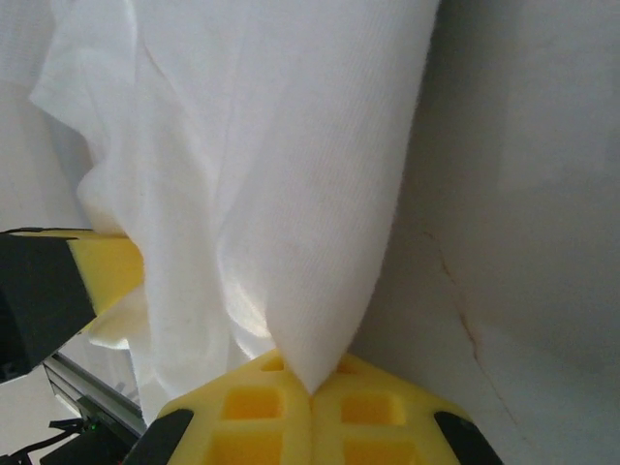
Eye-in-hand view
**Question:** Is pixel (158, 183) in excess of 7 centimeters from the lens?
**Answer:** Yes

